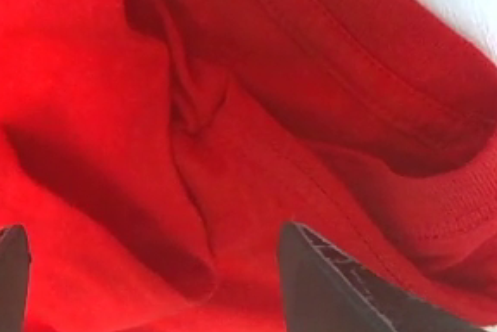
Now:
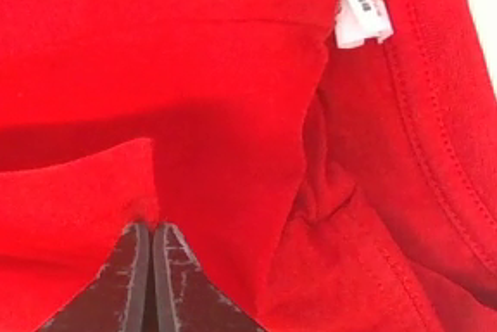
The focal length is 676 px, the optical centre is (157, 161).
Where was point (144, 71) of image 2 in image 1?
out of view
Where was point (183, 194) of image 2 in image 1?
[48, 144]
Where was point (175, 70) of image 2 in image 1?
out of view
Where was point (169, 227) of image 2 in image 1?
moved
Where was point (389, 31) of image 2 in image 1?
out of view
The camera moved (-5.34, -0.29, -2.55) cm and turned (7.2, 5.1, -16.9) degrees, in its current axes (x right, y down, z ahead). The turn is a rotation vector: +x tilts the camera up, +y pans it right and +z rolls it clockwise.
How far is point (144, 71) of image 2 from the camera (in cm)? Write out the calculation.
Same point in image 1: out of view, so can't triangulate
Depth ≈ 20.6 cm
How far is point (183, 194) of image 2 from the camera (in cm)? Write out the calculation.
Same point in image 1: (48, 144)
Lens distortion: small
With the camera's turn undone = (48, 144) rotated by (-7.2, -5.1, 16.9) degrees = (-17, 188)
Shift in x = -17 - 183 = -200 px
Pixels from centre = -17 - 157 = -174 px
Depth = (focal length · move right - pixels from centre · move ahead) / shift = (676 · (-5.34) - (-174) · (-2.55)) / (-200) = (-3609.84 - 443.7) / (-200) = -4053.54 / (-200) = 20.3 cm
